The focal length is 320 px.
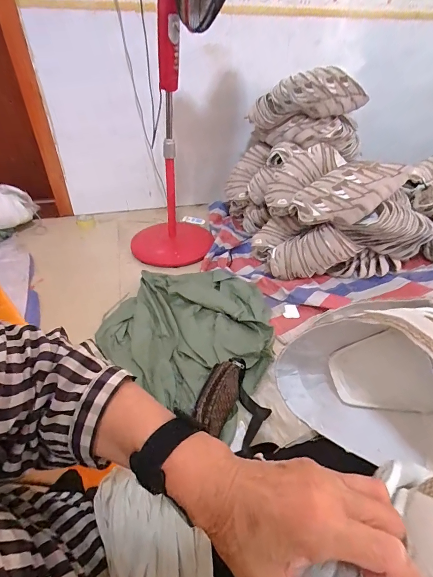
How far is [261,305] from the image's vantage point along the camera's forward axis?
124.5cm

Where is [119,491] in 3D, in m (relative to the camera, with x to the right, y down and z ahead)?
(-0.101, 0.212, 0.337)

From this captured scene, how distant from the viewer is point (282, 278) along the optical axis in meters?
1.395

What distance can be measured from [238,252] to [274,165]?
463 mm

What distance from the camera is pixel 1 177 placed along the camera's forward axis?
85.11 inches

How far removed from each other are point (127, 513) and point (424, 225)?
1.484 meters

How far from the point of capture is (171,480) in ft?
0.749

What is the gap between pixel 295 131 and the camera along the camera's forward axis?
1.576 metres

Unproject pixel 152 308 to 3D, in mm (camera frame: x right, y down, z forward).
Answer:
(-239, 77, 1212)

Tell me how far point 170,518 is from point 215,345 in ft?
2.562

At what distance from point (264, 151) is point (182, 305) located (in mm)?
997

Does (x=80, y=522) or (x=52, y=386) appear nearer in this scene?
(x=52, y=386)

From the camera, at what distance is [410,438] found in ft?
1.083

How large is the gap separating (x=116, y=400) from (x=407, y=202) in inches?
64.34

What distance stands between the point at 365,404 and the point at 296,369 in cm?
9.2

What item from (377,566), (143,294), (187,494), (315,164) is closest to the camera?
(377,566)

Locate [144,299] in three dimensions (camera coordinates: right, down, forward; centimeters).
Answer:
(-27.3, 4.0, 123.3)

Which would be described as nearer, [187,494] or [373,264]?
[187,494]

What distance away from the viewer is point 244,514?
0.202 m

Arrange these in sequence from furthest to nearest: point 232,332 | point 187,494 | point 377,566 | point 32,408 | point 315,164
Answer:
point 315,164 > point 232,332 > point 32,408 > point 187,494 > point 377,566

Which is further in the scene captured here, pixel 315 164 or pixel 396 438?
pixel 315 164

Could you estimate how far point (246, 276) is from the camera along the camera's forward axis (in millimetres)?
1383

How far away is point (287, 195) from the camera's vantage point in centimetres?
136.4
